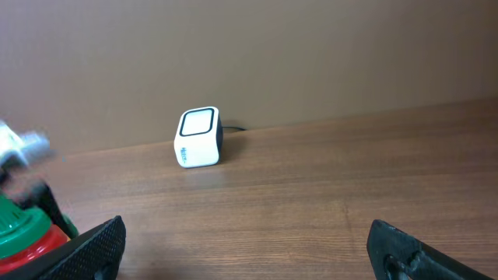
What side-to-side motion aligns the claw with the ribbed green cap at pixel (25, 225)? Something like 208mm to the left.
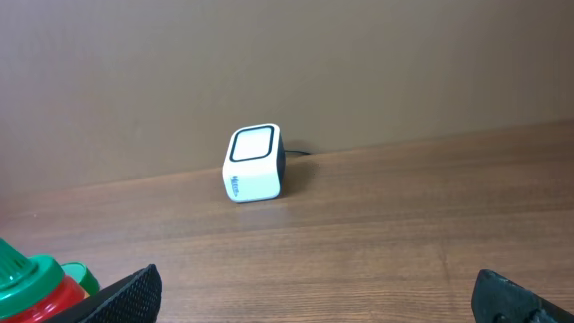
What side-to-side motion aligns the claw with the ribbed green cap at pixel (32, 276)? Something like 225mm to the left.
